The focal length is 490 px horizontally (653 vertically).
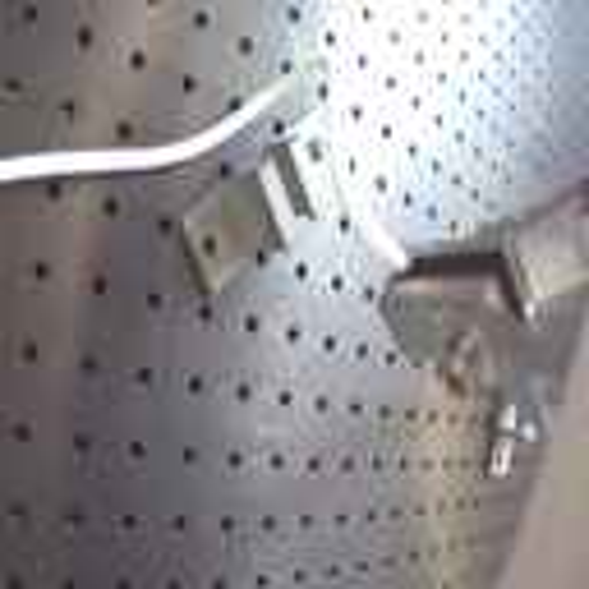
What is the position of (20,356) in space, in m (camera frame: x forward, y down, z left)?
(0.165, 0.017, 0.107)

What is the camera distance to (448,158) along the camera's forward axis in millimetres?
315

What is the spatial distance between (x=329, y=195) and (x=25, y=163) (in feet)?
0.49

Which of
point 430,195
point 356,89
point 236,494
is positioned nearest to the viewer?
point 236,494

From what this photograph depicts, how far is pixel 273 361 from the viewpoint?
23.5 cm

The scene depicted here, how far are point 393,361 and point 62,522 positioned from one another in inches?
7.71

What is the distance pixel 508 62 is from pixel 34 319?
1.243 ft

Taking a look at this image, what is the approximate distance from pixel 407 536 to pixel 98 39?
281 mm

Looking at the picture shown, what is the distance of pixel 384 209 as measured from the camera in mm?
278

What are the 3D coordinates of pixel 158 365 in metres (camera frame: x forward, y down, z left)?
(0.199, 0.022, 0.059)

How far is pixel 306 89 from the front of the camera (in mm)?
242

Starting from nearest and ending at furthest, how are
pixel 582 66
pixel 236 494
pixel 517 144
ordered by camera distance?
pixel 236 494, pixel 517 144, pixel 582 66

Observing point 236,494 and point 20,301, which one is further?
point 236,494

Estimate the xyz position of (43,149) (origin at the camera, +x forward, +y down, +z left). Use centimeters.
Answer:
(16.7, -4.3, 9.9)

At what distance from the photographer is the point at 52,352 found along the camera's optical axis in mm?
172

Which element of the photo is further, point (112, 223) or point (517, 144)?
point (517, 144)

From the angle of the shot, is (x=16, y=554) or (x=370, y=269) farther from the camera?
(x=370, y=269)

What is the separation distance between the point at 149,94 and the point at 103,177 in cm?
3.4

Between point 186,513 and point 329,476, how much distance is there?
8.4cm

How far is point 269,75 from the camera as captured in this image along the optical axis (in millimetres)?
228

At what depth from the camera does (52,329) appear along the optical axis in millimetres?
172

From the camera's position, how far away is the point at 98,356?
183 millimetres

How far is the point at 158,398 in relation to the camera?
200 mm
